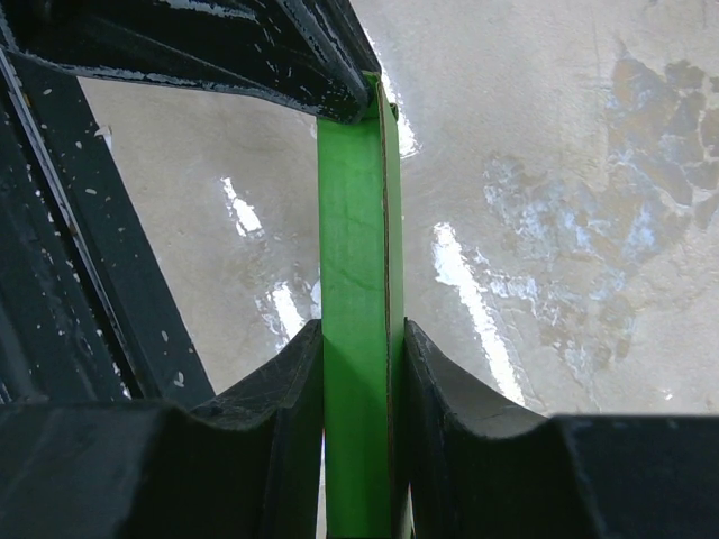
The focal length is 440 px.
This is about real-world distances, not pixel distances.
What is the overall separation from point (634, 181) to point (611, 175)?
0.012m

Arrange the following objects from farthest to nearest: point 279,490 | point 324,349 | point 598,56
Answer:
point 598,56 > point 324,349 > point 279,490

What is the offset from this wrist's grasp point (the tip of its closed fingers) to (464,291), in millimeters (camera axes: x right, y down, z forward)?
(51, -10, 81)

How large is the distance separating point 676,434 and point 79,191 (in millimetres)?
288

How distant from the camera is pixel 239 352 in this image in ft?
0.769

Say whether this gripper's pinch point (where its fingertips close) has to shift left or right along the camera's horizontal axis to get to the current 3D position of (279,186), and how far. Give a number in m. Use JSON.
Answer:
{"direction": "left", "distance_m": 0.046}

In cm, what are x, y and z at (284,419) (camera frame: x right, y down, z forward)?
(-1.3, 2.3, 7.1)

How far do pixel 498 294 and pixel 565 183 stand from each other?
6.7 centimetres

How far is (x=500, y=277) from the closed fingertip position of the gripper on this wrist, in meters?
0.108

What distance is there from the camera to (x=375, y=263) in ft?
0.410

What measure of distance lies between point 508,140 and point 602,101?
5.3 centimetres

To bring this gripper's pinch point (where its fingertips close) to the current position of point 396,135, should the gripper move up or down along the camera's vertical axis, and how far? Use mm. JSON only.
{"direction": "up", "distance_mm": 61}

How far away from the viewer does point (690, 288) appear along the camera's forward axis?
0.227 metres

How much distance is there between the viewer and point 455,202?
9.05 inches

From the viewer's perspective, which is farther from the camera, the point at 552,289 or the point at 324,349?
the point at 552,289

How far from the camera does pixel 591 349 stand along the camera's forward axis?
229 mm

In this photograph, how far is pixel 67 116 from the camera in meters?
0.245

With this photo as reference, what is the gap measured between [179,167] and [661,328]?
267 millimetres

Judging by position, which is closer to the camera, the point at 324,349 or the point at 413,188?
the point at 324,349

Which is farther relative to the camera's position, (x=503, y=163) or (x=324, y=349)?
(x=503, y=163)

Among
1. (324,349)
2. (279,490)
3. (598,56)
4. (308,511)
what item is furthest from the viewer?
(598,56)

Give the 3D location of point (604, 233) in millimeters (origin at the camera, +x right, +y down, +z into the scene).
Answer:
(123, -23, 228)

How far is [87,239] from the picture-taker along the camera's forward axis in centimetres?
24.2

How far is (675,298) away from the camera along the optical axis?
0.227 m

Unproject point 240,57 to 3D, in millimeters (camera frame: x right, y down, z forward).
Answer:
(-30, -51, 103)

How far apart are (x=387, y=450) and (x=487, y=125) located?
0.581 feet

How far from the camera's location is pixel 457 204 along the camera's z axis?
230mm
